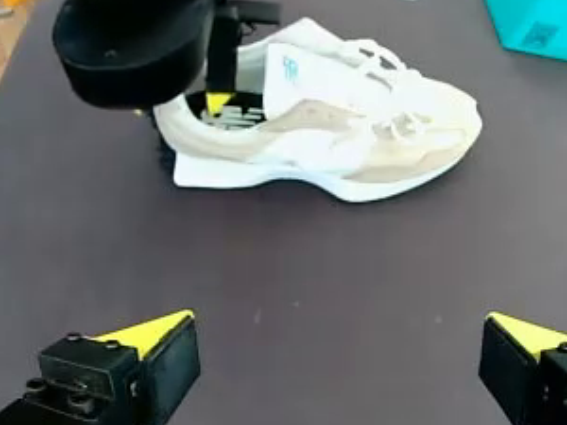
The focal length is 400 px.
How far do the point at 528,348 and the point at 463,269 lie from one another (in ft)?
0.893

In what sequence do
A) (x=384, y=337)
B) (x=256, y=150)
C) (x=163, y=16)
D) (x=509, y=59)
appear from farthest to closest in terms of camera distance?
(x=509, y=59)
(x=384, y=337)
(x=256, y=150)
(x=163, y=16)

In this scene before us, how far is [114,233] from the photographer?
0.338m

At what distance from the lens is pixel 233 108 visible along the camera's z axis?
0.331m

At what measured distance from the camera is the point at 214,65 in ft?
0.772

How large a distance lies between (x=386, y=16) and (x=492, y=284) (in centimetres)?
33.2

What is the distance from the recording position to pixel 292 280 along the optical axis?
32.9cm

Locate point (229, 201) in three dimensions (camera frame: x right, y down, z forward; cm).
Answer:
(-4.8, -1.0, 35.0)

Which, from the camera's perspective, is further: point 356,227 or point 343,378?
point 356,227

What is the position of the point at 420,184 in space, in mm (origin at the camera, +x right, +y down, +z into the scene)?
(128, -26, 358)

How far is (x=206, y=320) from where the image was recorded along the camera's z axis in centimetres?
31.7

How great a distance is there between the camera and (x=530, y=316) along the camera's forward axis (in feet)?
1.040

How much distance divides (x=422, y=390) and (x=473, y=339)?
0.214ft

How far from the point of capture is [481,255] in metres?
0.336

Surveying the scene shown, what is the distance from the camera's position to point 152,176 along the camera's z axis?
35.6 centimetres

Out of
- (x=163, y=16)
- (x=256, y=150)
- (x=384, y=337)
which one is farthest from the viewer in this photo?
(x=384, y=337)

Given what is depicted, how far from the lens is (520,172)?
36.4 cm

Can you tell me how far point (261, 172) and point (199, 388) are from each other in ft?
0.614

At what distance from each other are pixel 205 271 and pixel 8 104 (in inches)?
12.54

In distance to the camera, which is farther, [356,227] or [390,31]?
[390,31]

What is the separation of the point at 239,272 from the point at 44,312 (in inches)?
7.52

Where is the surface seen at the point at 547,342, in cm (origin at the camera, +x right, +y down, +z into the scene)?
(6.4, 3.5, 8.0)

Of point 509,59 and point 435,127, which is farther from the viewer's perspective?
point 509,59
